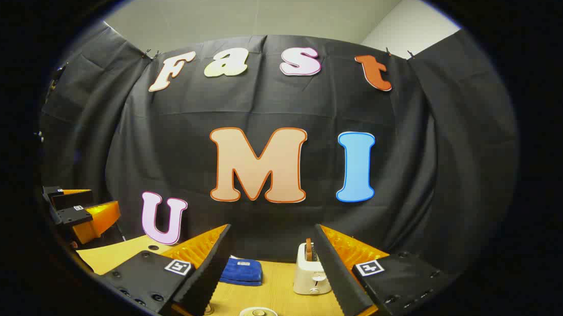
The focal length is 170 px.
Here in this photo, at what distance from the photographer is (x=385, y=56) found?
70.1 centimetres

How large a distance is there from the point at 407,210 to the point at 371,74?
780 millimetres

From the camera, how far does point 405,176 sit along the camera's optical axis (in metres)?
0.546

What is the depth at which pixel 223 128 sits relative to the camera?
626mm

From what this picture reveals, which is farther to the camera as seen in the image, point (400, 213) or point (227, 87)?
point (227, 87)

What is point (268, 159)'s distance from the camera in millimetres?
627

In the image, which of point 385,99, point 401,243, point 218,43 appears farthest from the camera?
point 218,43

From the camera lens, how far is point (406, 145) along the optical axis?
1.891 ft

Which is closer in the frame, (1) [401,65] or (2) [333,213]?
(2) [333,213]

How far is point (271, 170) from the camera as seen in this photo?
62.6 centimetres

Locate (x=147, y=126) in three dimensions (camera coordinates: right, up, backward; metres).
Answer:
(-0.736, 0.195, -0.661)

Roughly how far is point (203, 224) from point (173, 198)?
195mm

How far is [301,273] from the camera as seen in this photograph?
0.355 meters

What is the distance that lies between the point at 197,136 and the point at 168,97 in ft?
1.196

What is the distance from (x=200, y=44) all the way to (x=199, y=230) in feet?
4.054

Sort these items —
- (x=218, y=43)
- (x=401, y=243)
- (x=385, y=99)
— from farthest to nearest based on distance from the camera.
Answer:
(x=218, y=43), (x=385, y=99), (x=401, y=243)

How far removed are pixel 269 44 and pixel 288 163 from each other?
0.783m

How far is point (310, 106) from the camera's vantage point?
660mm

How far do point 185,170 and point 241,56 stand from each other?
713 millimetres

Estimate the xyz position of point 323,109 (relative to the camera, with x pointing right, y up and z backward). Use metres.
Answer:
(0.178, 0.234, -0.655)

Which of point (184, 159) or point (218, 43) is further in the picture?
point (218, 43)

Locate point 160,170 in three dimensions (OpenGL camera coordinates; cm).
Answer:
(-57.6, -7.1, -62.5)

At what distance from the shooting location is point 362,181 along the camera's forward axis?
0.589 meters
